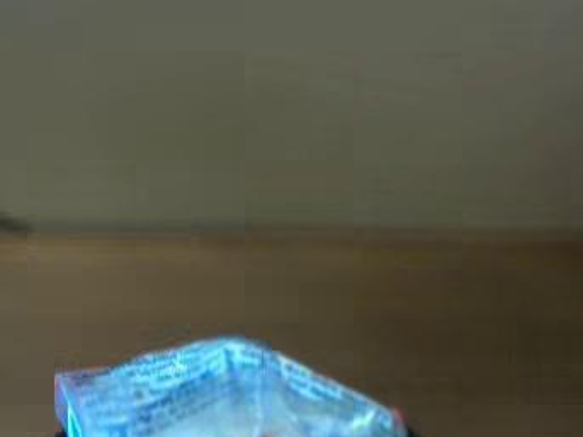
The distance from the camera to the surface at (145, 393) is 7.6 cm.
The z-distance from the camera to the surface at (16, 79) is 21.5 cm.
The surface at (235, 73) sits 24.7 cm from the camera.
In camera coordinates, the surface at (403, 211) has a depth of 40.2 cm.
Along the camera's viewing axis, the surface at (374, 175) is 35.1 cm out.
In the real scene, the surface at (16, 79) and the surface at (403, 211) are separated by 27.1 cm, point to point.
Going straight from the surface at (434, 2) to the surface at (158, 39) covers 11.8 cm.
